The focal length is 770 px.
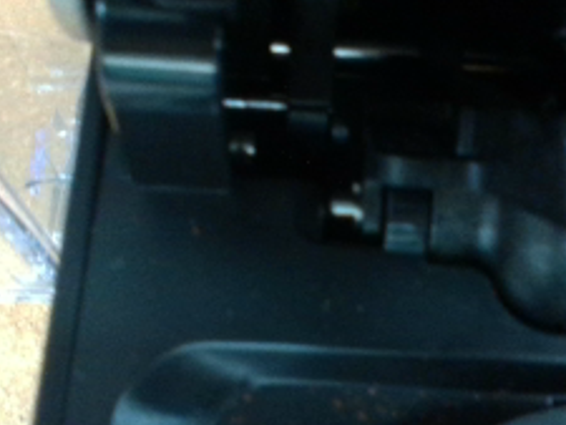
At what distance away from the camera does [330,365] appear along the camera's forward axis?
3.36 inches

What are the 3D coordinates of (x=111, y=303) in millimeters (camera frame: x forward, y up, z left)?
(83, -10, 18)

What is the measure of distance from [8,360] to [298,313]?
298 millimetres

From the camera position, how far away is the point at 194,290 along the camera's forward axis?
0.084m

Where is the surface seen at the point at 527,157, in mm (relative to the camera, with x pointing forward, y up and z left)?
(82, 6, -26)

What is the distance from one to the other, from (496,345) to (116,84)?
4.8 centimetres

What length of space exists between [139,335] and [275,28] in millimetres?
40

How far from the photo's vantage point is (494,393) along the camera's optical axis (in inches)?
3.53

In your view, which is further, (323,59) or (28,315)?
(28,315)

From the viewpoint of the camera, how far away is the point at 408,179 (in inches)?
3.28

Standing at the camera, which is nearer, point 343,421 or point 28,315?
point 343,421

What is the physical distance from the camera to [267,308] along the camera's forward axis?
84mm

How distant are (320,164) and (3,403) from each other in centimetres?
29.1

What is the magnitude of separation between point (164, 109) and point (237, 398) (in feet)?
0.114

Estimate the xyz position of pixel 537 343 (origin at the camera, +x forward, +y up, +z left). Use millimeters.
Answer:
(83, -14, -28)

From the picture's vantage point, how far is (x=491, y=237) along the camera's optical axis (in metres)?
0.085

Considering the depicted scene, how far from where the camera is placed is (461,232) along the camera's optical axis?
0.085m

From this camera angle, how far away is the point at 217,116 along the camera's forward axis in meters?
0.076

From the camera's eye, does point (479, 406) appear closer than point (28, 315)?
Yes

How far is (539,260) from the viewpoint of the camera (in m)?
0.082
